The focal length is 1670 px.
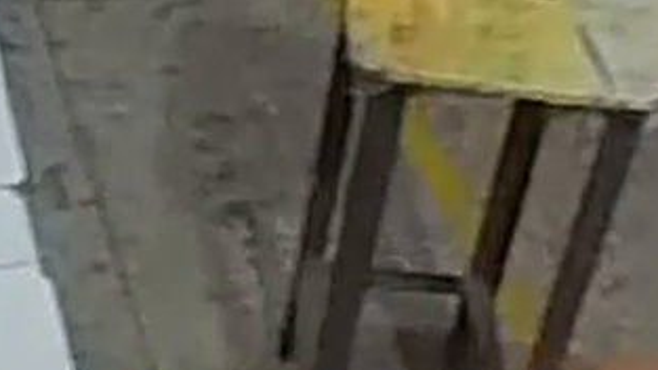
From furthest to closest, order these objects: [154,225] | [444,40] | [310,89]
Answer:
[310,89] → [154,225] → [444,40]

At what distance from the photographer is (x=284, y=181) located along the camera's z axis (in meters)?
1.82

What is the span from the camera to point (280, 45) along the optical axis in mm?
1997

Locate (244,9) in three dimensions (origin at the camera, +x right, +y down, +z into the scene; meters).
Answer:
(-0.103, -0.217, 2.056)

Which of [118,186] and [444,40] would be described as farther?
[118,186]

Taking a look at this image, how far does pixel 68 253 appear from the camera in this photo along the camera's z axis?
5.406ft

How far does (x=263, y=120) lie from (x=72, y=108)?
0.21 meters

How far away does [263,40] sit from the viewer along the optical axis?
200.7 cm

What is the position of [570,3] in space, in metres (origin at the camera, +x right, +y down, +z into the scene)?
(0.167, -0.127, 1.175)

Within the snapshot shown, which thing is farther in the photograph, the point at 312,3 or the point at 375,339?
the point at 312,3

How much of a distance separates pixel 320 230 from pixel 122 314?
22.9 cm

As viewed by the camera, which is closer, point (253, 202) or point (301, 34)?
point (253, 202)

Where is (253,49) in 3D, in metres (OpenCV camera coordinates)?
(-0.090, -0.162, 1.992)

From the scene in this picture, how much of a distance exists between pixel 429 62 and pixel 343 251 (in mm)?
422

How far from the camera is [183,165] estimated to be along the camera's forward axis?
70.82 inches

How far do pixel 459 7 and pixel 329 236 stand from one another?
0.42 metres

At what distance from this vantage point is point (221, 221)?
1757 millimetres

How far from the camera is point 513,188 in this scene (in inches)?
53.45

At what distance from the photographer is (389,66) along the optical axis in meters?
1.09

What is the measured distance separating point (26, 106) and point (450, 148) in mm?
469

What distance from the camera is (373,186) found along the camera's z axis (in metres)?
1.49

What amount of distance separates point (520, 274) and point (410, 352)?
10.78 inches

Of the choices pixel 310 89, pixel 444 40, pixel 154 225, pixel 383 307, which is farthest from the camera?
pixel 310 89
